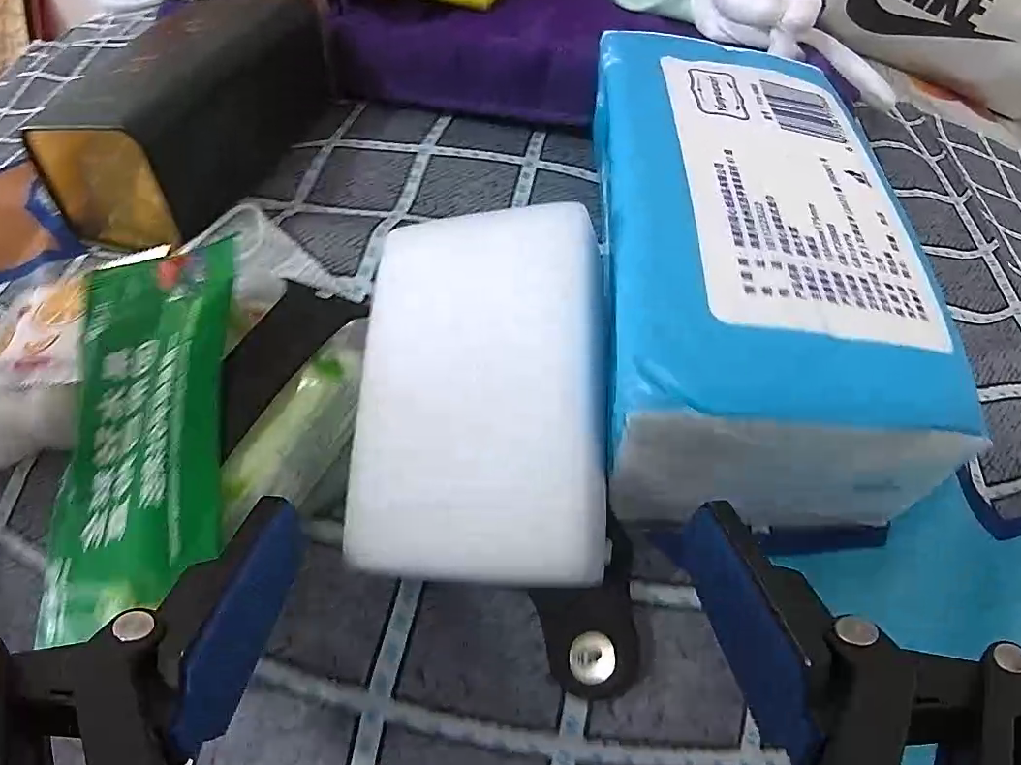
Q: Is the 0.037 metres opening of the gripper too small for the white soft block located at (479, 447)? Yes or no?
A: Yes.
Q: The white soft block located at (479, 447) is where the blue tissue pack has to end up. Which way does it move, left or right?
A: Left.
